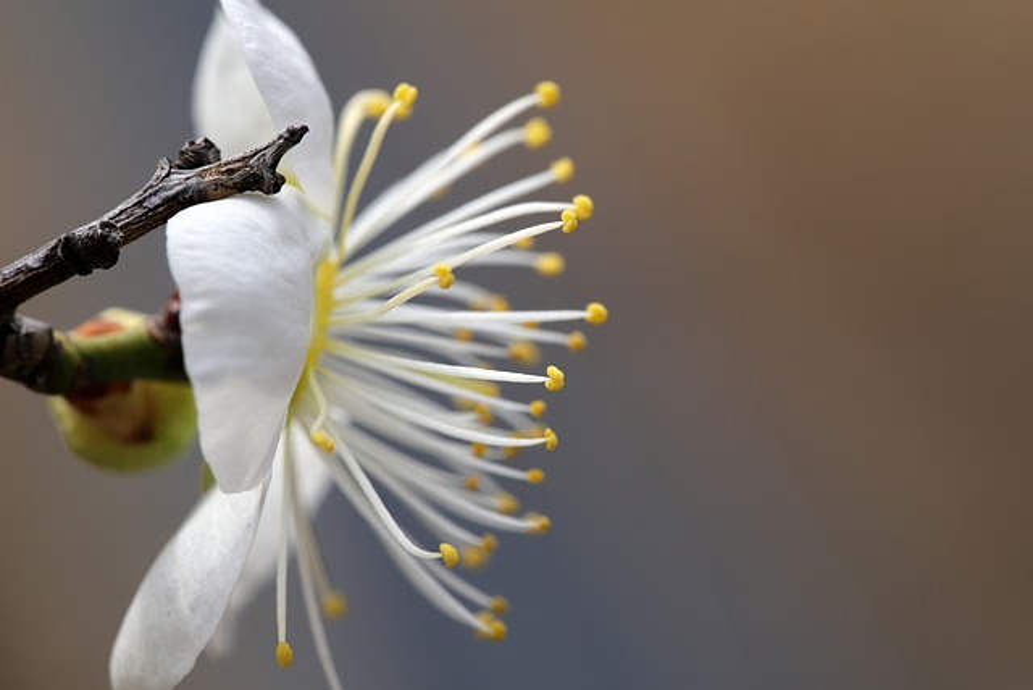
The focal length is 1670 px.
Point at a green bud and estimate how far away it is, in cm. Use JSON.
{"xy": [126, 411], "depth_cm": 7.0}
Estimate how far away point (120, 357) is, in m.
0.069
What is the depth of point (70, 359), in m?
0.067
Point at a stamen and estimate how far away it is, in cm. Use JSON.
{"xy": [283, 556], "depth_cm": 6.5}
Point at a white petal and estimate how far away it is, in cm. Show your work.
Pixel: (246, 320)
Edges: (233, 492), (249, 197)
Span in pixels = √((249 - 233)² + (492 - 197)²) = 295 px
True span ≈ 1.0 cm
Distance = focal length · true span / span in pixels = 1670 · 1.0 / 295 = 5.7 cm
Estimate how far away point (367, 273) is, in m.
0.074
